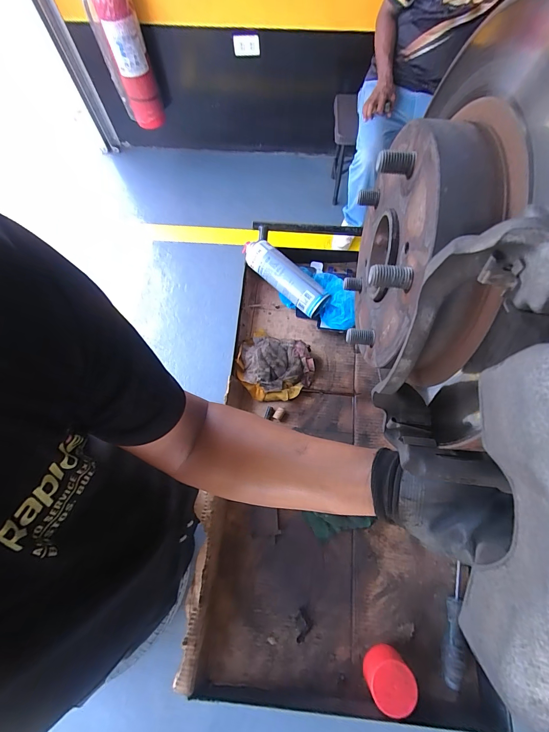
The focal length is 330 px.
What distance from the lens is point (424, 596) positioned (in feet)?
1.75

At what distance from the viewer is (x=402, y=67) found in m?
1.29

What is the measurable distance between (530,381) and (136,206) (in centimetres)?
241.2

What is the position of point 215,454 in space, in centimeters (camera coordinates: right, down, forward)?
(-6.3, 9.4, 34.8)

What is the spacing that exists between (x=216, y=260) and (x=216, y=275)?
94mm

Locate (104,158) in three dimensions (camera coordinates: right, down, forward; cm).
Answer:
(-107.2, -130.7, 205.1)

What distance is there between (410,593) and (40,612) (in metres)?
0.53

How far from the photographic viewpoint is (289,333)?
2.298ft

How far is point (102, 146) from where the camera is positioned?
201.8 cm

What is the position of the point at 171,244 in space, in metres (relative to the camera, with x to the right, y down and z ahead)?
(-0.572, -0.674, 1.805)

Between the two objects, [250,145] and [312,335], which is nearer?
[312,335]

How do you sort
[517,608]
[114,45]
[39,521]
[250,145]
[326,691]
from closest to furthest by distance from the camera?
1. [517,608]
2. [39,521]
3. [326,691]
4. [114,45]
5. [250,145]

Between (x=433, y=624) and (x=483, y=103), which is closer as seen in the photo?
(x=483, y=103)

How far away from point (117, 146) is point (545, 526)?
2632 millimetres

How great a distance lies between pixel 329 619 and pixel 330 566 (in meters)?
0.07

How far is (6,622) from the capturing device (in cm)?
23.6

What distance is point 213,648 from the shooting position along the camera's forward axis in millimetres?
508

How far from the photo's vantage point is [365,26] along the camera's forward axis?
129.9 centimetres

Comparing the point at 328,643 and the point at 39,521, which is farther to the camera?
the point at 328,643

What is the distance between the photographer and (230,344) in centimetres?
159.3

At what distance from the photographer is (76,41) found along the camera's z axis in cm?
152.6

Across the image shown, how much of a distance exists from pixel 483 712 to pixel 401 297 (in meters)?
0.65

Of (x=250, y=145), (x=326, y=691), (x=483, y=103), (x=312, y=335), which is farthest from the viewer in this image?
(x=250, y=145)
